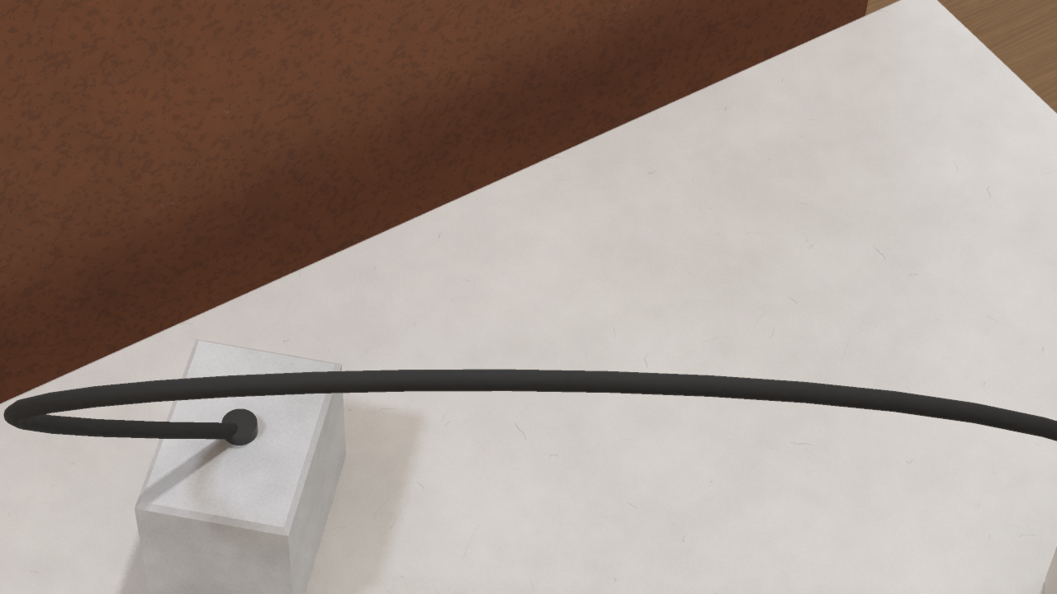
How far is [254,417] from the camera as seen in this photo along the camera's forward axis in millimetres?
859

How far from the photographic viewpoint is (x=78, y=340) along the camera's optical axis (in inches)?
40.12

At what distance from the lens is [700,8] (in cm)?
110.6

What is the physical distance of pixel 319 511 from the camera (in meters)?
0.891

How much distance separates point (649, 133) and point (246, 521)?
301 millimetres

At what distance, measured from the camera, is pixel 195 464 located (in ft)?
2.792

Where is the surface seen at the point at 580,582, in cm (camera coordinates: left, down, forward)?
(-1.9, 10.8, 89.8)

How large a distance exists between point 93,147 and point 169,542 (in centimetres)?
17.7

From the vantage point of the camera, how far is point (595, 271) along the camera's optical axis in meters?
0.996

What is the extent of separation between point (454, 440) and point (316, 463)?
86mm

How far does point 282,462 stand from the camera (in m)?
0.853

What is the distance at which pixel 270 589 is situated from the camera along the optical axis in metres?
0.865

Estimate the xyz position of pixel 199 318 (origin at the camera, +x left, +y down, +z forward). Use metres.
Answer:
(0.134, 0.009, 0.973)

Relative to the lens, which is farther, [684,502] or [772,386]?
[684,502]

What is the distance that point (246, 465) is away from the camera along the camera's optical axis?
851 millimetres

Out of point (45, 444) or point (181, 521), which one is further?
point (45, 444)

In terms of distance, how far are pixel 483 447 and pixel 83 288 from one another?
190mm

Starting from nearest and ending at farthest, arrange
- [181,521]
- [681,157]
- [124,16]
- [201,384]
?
1. [201,384]
2. [181,521]
3. [124,16]
4. [681,157]

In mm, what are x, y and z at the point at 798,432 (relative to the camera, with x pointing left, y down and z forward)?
(-107, 54, 946)

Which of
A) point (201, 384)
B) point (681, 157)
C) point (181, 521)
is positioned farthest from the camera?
point (681, 157)

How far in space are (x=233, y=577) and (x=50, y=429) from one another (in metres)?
0.132

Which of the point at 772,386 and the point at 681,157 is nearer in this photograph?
the point at 772,386

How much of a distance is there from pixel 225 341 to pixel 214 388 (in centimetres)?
32.4
